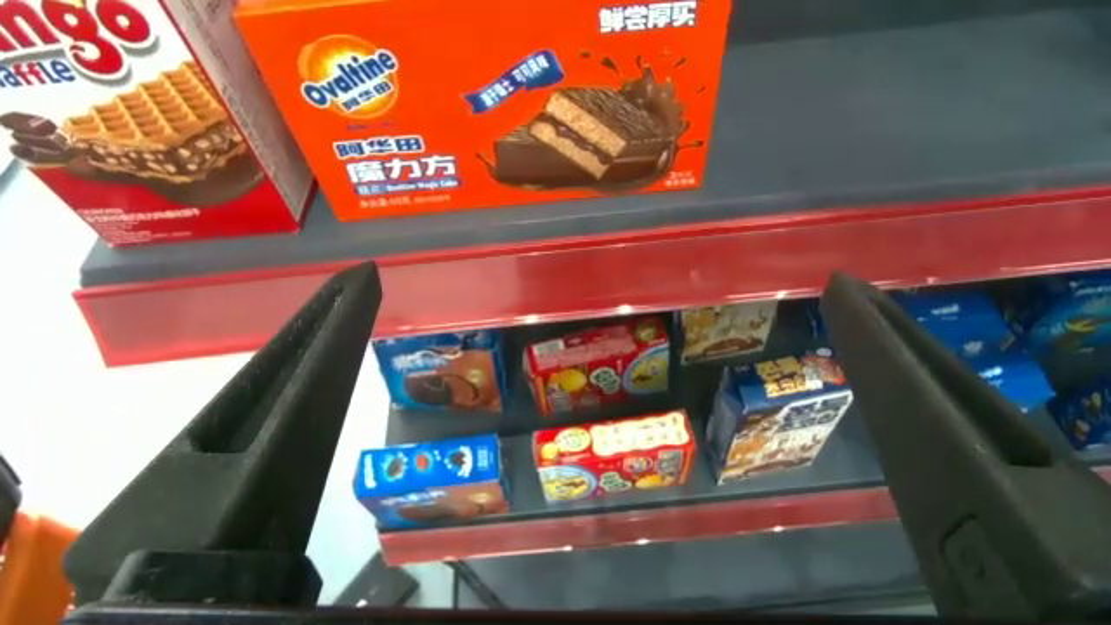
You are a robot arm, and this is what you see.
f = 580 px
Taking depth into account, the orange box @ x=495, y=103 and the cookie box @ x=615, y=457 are 40 centimeters apart.
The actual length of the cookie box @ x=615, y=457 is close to 15 centimeters.
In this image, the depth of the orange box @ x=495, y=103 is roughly 22 centimeters.
